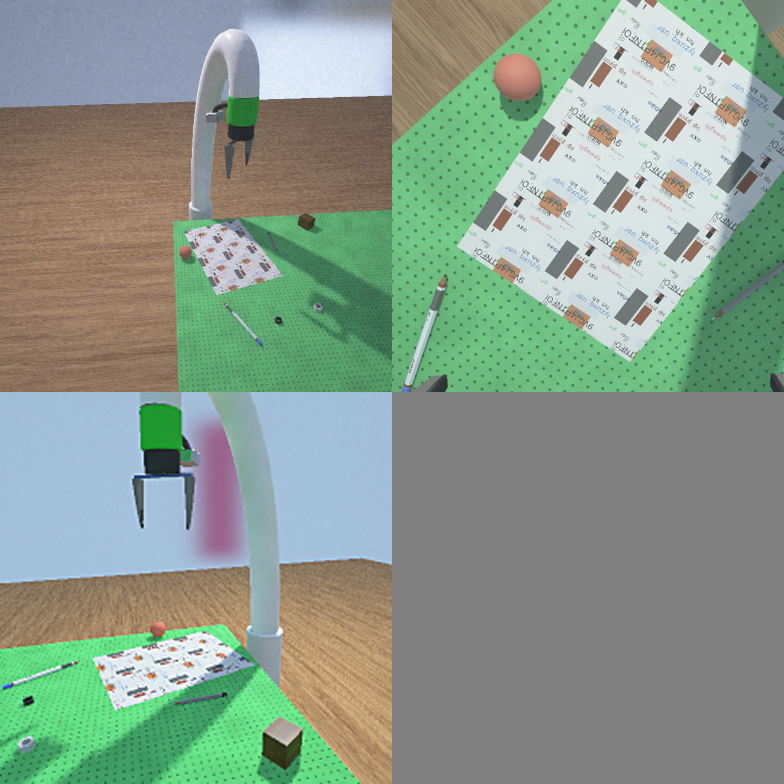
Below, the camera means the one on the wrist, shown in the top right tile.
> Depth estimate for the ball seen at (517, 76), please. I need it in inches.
14.5 inches
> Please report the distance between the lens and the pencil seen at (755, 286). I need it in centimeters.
40.7 centimeters
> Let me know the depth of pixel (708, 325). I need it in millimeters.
428 millimeters
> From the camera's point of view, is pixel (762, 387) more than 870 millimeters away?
No
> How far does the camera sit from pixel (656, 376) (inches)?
17.6 inches
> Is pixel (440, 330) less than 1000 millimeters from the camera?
Yes
